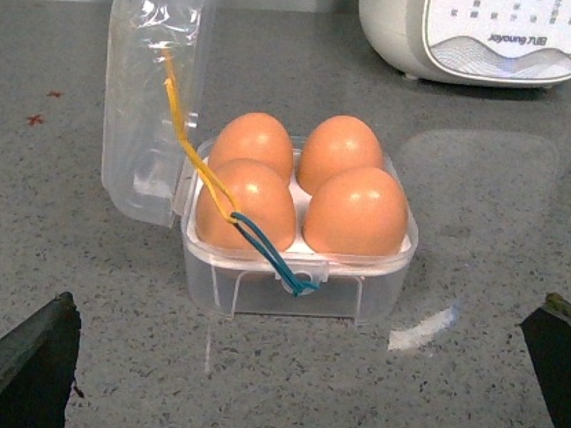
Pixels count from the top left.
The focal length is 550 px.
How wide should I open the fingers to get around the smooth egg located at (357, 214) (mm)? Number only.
40

